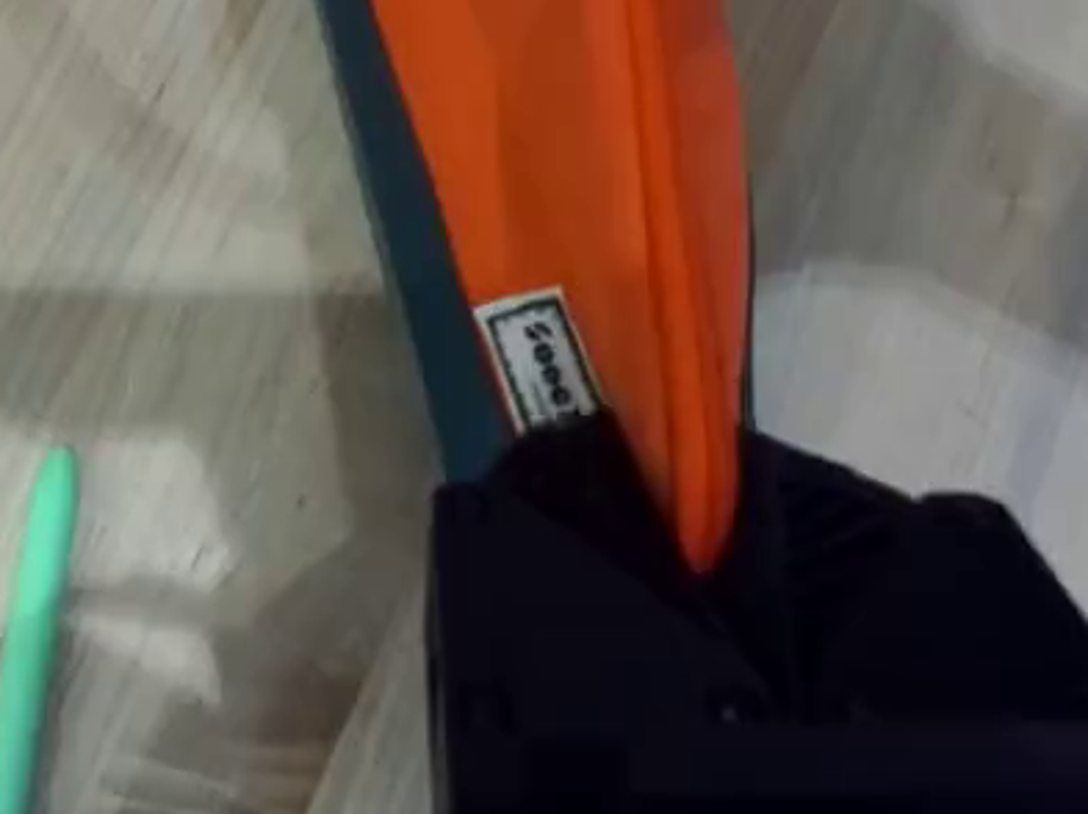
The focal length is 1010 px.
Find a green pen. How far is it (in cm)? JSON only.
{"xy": [31, 624], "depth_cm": 21.5}
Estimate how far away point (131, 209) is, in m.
0.231
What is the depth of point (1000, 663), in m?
0.123
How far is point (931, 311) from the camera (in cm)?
28.2
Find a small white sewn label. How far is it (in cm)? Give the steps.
Pixel: (524, 322)
Endpoints: (499, 373), (579, 344)
Span in the image = sqrt((579 - 499)**2 + (373 - 344)**2) = 85 px
Physical span ~ 1.6 cm
Distance from the camera = focal length * physical span / span in the image = 1010 * 1.6 / 85 = 19.0 cm
